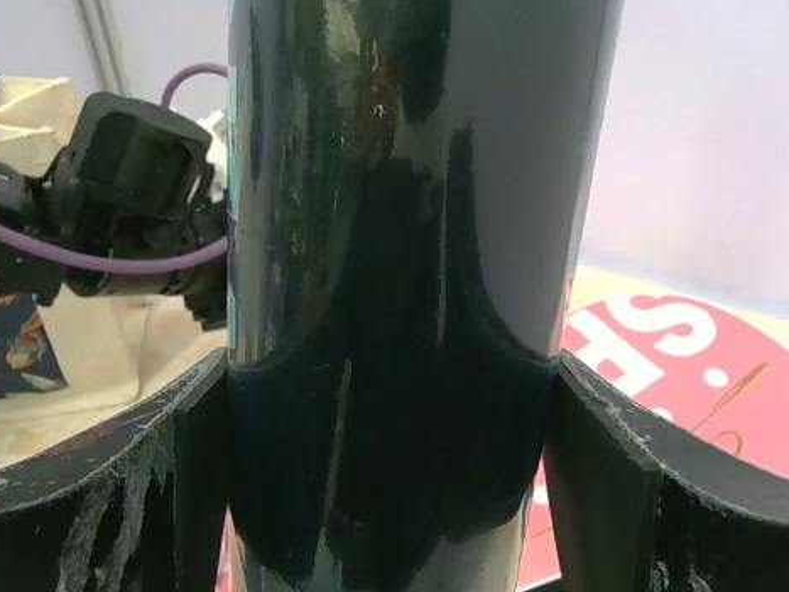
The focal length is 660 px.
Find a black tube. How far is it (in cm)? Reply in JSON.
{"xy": [428, 5], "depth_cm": 8.4}
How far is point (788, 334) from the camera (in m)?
0.653
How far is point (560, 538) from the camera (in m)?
0.123
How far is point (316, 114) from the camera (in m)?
0.090
